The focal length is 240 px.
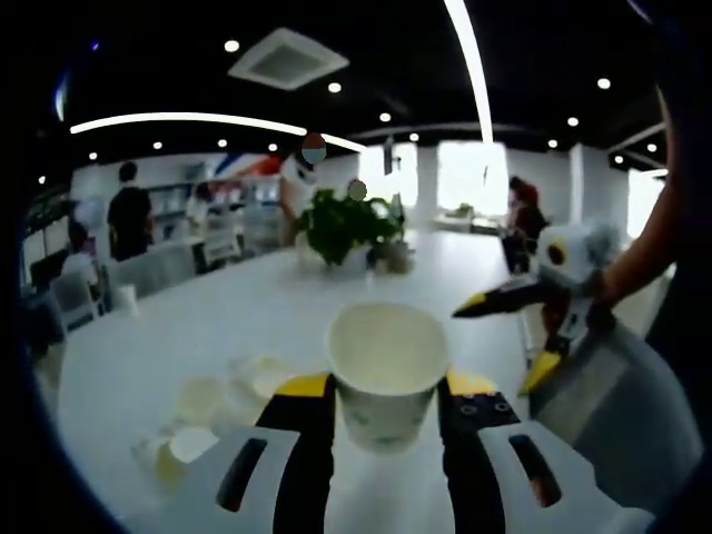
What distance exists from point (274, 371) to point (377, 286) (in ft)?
1.533

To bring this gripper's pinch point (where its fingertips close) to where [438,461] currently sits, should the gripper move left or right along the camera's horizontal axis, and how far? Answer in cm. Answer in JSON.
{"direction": "right", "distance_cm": 7.5}

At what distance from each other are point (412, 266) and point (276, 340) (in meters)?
0.660

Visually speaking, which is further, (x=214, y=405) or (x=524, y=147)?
(x=524, y=147)

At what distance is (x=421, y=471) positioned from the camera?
19.7 centimetres

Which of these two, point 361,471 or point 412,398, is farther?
point 361,471

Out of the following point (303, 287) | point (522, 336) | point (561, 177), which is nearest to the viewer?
point (522, 336)

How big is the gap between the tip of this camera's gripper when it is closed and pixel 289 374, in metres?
0.303

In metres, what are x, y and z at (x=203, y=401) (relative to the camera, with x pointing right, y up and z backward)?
(-0.280, -0.205, -0.267)

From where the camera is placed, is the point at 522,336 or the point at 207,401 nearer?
the point at 207,401

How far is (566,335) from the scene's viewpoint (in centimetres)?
17.7

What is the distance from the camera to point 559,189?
152.76 inches

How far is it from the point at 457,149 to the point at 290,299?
5.524 m

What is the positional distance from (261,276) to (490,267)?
38.27 inches

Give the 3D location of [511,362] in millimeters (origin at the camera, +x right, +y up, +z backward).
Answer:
(250, -164, -372)

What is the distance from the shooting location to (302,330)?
0.502 meters

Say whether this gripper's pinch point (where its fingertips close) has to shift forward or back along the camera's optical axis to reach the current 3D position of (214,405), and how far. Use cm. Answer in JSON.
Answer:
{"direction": "forward", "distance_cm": 14.0}

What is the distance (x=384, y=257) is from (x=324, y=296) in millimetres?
343

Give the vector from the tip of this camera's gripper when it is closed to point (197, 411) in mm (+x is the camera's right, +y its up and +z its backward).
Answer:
(-275, -162, -120)

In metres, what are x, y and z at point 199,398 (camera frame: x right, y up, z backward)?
(-0.290, -0.204, -0.269)

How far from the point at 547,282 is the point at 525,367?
0.208 meters

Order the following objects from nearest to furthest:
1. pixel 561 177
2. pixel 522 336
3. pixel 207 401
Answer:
1. pixel 207 401
2. pixel 522 336
3. pixel 561 177

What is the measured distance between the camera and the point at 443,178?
5131 mm

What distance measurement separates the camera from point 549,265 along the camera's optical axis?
220 mm

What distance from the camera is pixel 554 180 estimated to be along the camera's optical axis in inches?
153.12

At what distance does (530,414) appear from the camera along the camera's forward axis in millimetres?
248

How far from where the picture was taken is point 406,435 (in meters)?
0.104
